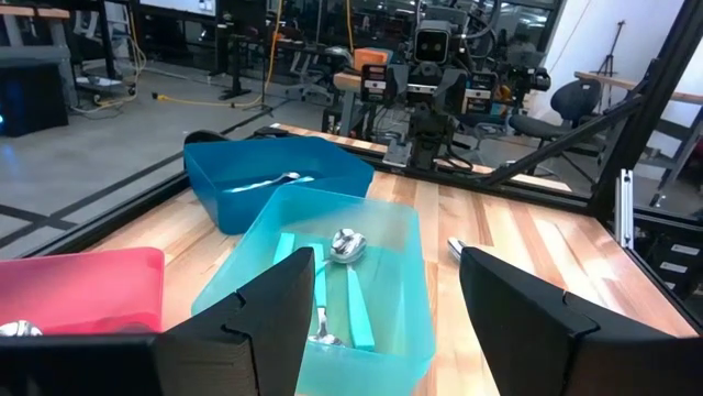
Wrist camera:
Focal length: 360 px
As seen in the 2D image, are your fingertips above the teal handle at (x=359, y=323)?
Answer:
Yes.
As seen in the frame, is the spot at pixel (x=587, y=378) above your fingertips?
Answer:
No.
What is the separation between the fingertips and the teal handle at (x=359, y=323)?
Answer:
Approx. 10.0 inches.
